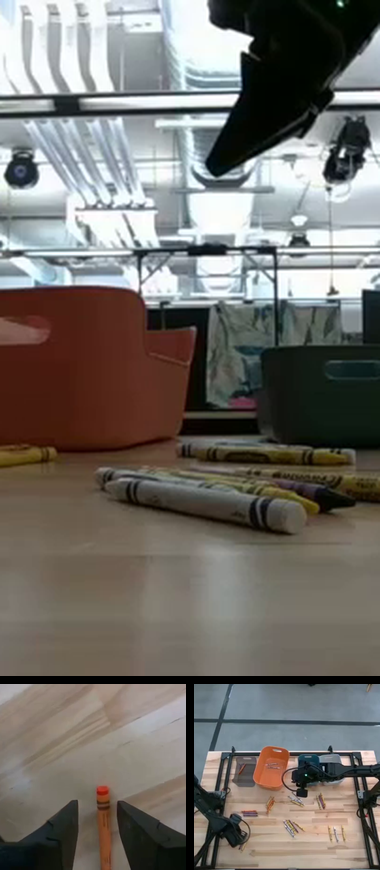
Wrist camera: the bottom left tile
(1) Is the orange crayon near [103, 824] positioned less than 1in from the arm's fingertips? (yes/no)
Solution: Yes
